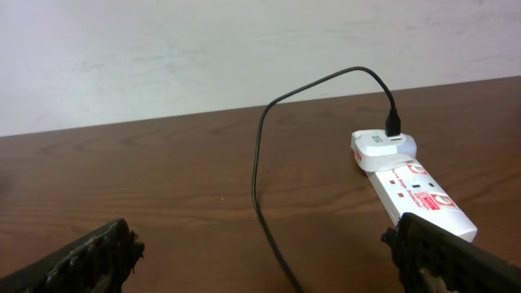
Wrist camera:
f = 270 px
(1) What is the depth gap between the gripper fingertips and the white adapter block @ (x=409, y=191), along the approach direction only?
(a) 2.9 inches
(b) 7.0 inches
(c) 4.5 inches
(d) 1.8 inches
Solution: (b) 7.0 inches
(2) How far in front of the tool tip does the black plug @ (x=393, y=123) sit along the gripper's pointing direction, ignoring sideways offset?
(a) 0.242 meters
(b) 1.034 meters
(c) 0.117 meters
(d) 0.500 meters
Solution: (a) 0.242 meters
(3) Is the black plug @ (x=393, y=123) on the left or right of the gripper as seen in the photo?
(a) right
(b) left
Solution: (a) right
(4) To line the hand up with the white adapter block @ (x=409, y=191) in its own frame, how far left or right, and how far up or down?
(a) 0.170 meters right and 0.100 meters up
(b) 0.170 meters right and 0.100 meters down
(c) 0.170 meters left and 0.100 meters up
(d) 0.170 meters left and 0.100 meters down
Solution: (b) 0.170 meters right and 0.100 meters down
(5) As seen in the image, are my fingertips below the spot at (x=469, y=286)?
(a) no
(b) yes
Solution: (a) no
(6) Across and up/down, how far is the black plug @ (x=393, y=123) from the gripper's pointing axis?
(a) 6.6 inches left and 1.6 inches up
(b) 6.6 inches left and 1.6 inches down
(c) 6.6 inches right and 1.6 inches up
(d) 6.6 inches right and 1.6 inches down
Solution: (d) 6.6 inches right and 1.6 inches down
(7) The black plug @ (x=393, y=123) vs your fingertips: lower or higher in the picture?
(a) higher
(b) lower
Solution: (a) higher
